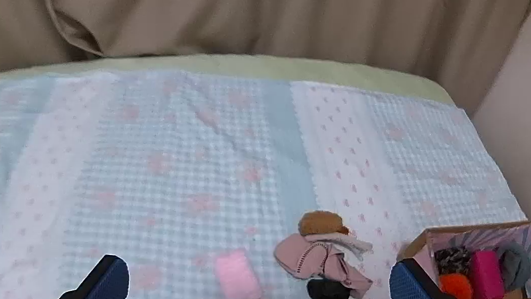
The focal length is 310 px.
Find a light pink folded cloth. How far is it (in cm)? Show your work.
Position in the image: (236, 279)
Opposite edges: (219, 284), (254, 272)
Size in pixels = √((254 - 219)² + (284 - 272)²) = 37 px
Physical size ≈ 5.0 cm
Depth = focal length · physical size / size in pixels = 310 · 5.0 / 37 = 41.9 cm
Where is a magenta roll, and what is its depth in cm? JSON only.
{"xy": [486, 277], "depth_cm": 41.9}
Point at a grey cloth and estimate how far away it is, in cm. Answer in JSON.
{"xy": [514, 263], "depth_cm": 40.8}
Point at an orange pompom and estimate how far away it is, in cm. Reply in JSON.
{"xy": [456, 285], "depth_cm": 39.7}
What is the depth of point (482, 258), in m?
0.442
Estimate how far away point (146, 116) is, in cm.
60.2
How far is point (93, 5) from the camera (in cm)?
58.0
